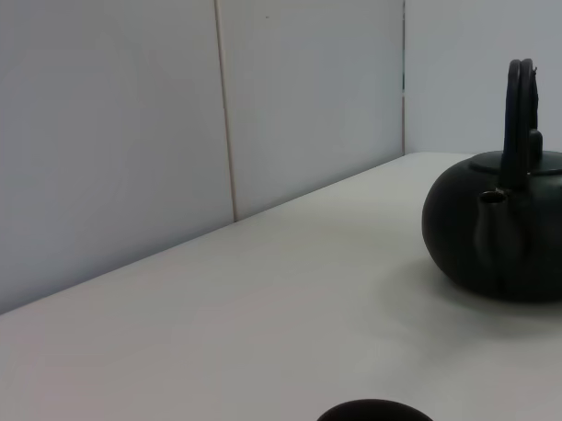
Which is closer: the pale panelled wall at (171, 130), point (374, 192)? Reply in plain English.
Comparing the pale panelled wall at (171, 130) and point (374, 192), the smaller distance from the camera belongs to the pale panelled wall at (171, 130).
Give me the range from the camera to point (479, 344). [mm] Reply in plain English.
Point (479, 344) has a depth from the camera of 332 millimeters.
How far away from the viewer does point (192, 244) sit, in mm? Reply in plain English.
Point (192, 244) lies at roughly 549 millimeters from the camera.
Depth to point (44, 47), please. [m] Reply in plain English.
The estimated depth of point (44, 47) from the camera is 0.425 meters.
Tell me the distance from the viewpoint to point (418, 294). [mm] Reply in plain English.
The camera is separated from point (418, 294) by 403 millimeters.
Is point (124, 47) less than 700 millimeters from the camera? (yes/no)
yes
